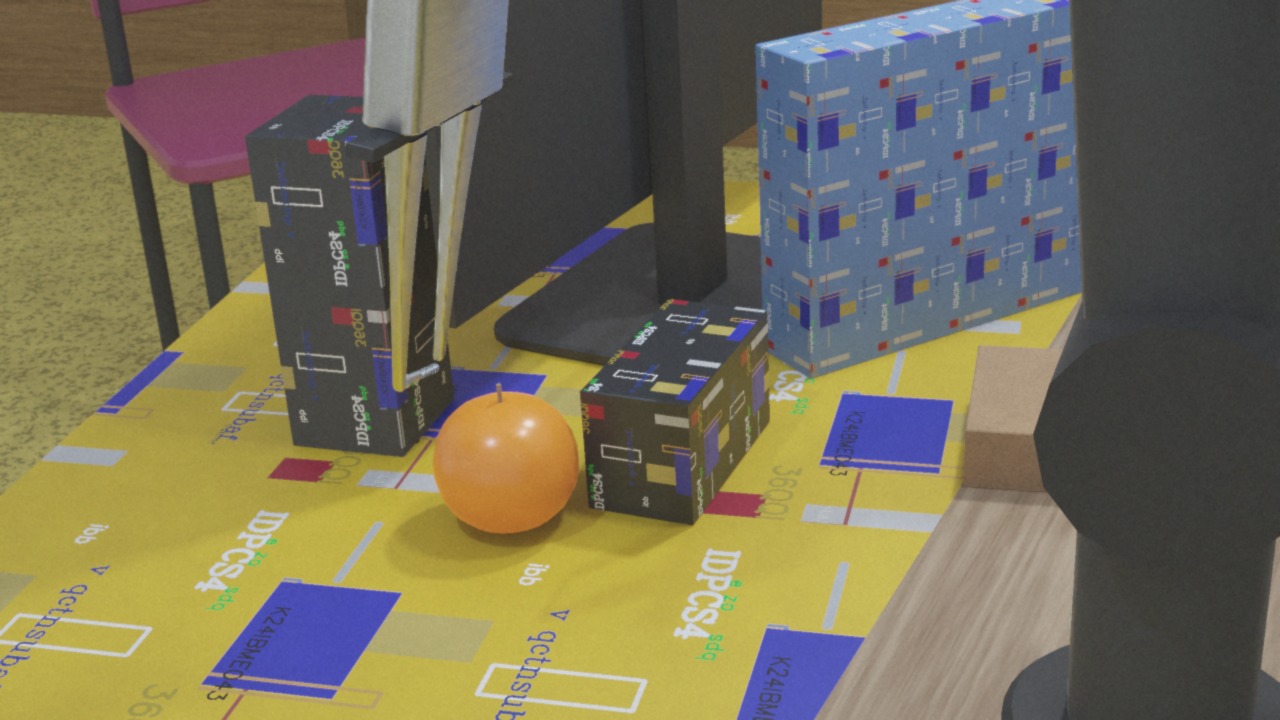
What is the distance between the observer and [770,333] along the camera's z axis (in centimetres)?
112.1

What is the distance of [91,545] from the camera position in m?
0.957

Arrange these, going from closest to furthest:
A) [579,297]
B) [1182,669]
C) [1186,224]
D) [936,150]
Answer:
[1186,224] < [1182,669] < [936,150] < [579,297]

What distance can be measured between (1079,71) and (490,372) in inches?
23.26

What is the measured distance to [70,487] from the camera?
1.018 m

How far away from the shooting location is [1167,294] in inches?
23.75

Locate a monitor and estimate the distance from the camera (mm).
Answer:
(601,153), 1089 mm

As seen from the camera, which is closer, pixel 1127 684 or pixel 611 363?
pixel 1127 684

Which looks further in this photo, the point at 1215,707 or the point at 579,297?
the point at 579,297

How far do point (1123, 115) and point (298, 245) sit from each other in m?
0.533

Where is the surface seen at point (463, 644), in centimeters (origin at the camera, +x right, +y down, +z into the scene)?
(-8.5, 13.8, 85.3)

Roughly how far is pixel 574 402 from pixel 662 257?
14.0 cm

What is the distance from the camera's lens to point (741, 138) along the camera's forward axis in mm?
3424

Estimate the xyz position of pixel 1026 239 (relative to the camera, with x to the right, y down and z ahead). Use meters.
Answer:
(0.251, -0.078, 1.145)

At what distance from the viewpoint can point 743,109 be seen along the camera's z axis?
4.124 ft

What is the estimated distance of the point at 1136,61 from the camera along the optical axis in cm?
57.5

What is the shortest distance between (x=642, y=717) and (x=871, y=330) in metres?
0.387

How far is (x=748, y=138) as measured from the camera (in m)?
3.420
